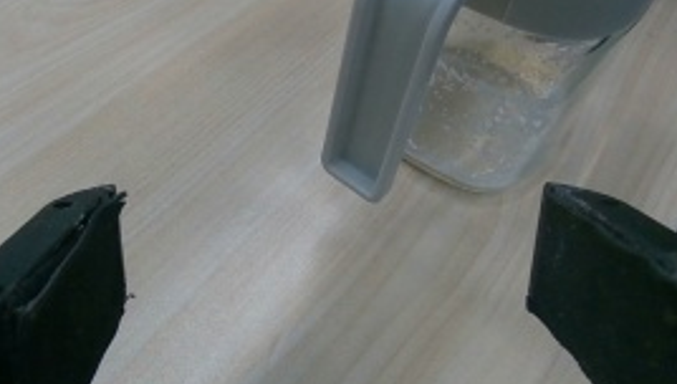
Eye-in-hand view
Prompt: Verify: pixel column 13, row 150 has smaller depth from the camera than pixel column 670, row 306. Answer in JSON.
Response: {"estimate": false}

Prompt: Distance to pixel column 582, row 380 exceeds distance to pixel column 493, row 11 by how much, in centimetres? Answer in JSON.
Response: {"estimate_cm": 2.2}

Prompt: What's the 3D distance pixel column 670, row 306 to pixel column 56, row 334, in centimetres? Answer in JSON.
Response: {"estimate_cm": 7.8}

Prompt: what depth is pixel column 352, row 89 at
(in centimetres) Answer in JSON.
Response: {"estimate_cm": 14.3}

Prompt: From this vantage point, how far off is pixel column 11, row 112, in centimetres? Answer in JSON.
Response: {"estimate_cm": 19.4}

